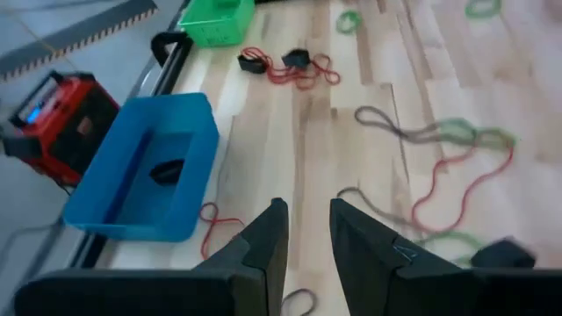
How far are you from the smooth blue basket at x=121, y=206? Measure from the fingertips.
~0.339 meters

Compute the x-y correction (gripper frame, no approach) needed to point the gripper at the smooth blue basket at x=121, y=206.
left 0.220 meters, down 0.125 meters

